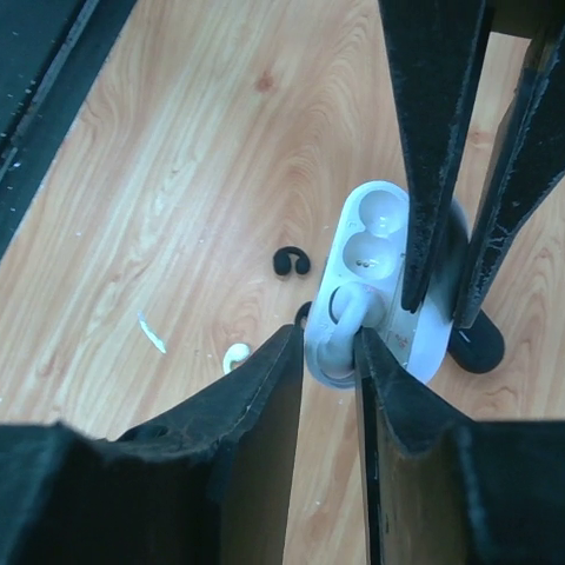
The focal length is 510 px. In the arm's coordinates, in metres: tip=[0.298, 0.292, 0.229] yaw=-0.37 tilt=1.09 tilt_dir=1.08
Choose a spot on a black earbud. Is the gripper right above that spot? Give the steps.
Black earbud: at (283, 261)
Where the gripper would land: (329, 340)
Error right in the image ~ 0.002 m
Error up in the image ~ 0.073 m
Image right, in the arm's axes = (cos(yaw), sin(yaw)) = (cos(-0.37), sin(-0.37)) = (0.932, -0.362)
Image up, in the arm's axes = (-sin(yaw), cos(yaw)) = (0.362, 0.932)
Move = error right * image right + error up * image up = 0.002 * (0.932, -0.362) + 0.073 * (0.362, 0.932) = (0.028, 0.067) m
New position = tip + move = (0.298, 0.292) + (0.028, 0.067) = (0.326, 0.359) m
Length of the move = sqrt(0.028**2 + 0.067**2) = 0.073 m
Lined up (within 0.02 m)? 0.073 >= 0.02, so no
